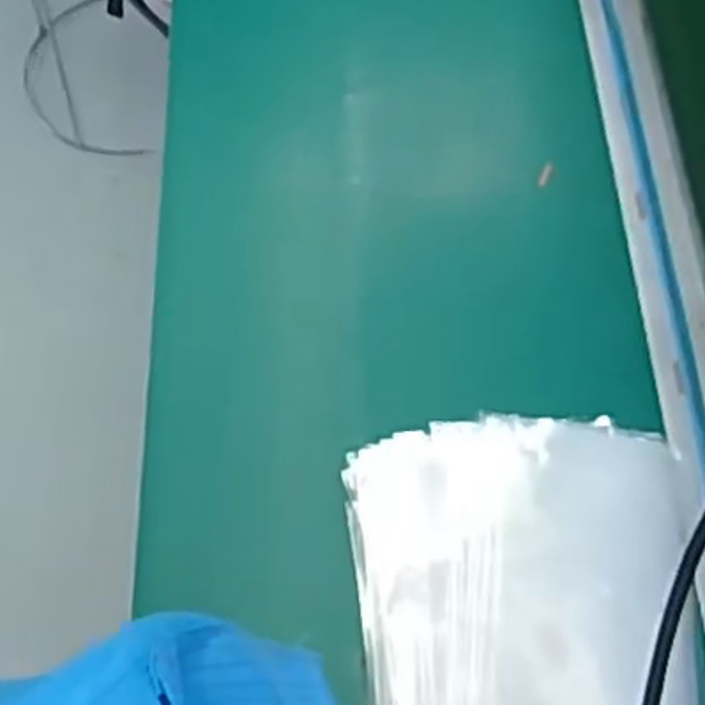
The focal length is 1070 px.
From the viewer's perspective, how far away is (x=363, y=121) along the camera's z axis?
29.60 inches

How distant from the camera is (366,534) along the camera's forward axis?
588 mm

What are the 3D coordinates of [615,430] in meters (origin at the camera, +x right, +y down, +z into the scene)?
(0.150, 0.044, 0.631)

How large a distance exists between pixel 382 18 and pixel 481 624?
0.46 meters

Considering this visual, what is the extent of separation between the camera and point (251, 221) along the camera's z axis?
69.2 centimetres

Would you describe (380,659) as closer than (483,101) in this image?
Yes

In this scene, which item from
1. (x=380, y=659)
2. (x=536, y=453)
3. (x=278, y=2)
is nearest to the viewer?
(x=380, y=659)

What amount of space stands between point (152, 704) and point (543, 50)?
65.3cm

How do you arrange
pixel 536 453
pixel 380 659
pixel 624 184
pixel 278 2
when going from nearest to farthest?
pixel 380 659 < pixel 536 453 < pixel 624 184 < pixel 278 2

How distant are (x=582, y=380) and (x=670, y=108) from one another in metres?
0.23

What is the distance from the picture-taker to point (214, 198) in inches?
27.27

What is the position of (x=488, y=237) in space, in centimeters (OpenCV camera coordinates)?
(8.9, -7.6, 71.0)

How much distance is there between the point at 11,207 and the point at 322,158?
1.35m

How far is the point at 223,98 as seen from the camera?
0.73 meters

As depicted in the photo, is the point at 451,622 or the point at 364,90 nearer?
the point at 451,622

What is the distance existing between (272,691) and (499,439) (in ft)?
1.06

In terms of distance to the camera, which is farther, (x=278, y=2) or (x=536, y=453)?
(x=278, y=2)

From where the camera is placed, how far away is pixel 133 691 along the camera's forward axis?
0.776 ft

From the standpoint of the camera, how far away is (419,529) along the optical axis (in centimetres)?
58.7

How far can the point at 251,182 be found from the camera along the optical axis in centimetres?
70.8

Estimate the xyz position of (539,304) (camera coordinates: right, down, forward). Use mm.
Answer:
(118, -31, 688)

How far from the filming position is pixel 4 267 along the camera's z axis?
5.681ft

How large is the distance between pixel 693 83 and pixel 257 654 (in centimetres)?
58.6
